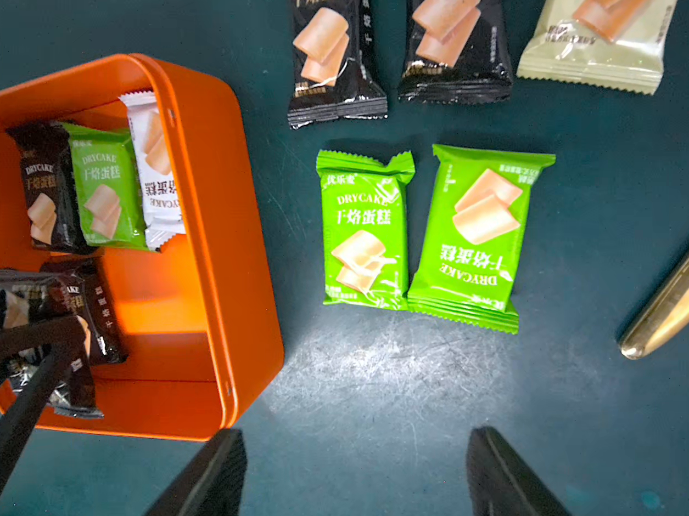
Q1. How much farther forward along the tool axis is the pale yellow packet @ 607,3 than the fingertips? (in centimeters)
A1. 11.1cm

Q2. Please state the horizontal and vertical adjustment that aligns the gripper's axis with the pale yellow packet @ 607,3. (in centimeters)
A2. 10.0cm to the right / 10.3cm up

